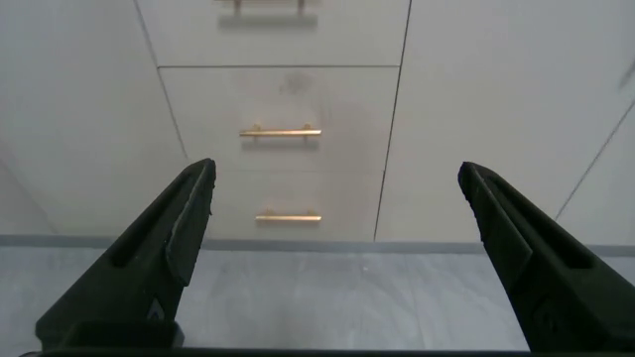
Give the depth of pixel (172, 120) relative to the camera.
~599 millimeters.
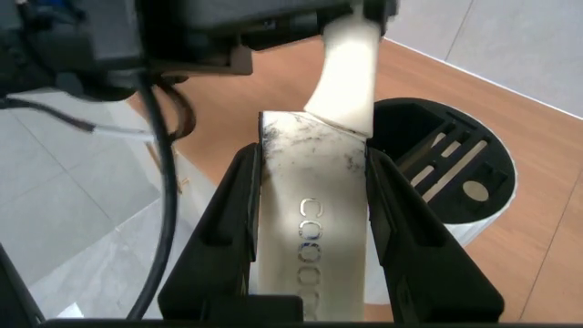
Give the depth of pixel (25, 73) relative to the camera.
~147 millimeters.
